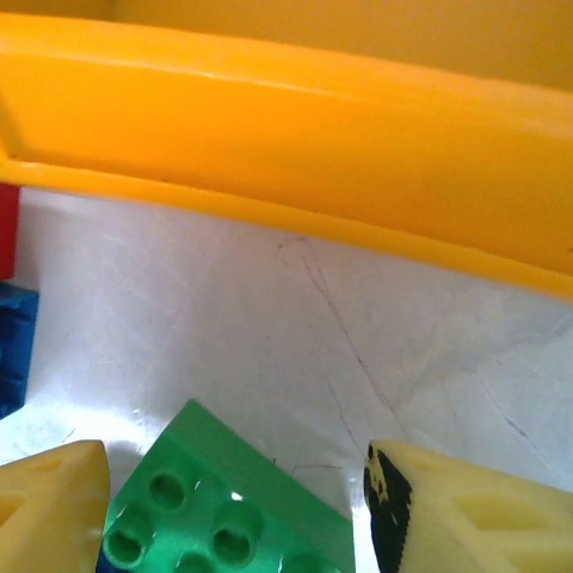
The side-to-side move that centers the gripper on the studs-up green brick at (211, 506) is 0.5 centimetres to the left.
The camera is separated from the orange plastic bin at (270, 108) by 5.5 centimetres.
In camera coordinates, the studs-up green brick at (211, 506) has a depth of 9.4 centimetres.
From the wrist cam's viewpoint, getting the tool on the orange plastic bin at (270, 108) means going up.
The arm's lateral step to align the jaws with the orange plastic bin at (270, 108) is 0.3 centimetres to the right.
